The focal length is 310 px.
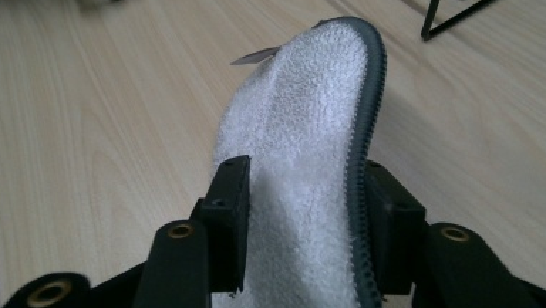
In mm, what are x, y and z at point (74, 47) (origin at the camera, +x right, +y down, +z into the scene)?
(-157, -85, 241)

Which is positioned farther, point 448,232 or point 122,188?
point 122,188

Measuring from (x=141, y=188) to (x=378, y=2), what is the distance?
0.19m

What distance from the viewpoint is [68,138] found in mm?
196

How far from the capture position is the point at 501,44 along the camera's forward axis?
0.17 m

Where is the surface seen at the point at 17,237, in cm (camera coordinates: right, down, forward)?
(-14.1, 4.6, 16.7)

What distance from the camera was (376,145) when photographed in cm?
15.6

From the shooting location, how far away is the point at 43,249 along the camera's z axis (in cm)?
16.1

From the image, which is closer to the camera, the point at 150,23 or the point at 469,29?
the point at 469,29

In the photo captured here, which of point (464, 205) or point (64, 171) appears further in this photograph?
point (64, 171)

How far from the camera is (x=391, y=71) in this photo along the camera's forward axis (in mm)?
176

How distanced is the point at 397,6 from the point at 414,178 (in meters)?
0.12

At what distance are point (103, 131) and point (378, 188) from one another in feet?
0.59

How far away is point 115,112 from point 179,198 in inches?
3.24

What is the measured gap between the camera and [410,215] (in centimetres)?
6.8

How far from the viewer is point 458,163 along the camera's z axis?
0.473 ft

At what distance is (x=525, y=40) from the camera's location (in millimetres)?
170

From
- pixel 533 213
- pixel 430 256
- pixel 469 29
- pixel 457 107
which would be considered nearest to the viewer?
pixel 430 256

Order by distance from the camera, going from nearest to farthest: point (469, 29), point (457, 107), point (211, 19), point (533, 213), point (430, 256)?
point (430, 256), point (533, 213), point (457, 107), point (469, 29), point (211, 19)

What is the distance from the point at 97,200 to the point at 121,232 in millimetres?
27

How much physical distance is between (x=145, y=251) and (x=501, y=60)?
210mm

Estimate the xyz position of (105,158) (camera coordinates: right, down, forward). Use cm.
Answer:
(-10.0, 0.3, 18.3)

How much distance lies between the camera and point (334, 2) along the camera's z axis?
212 mm
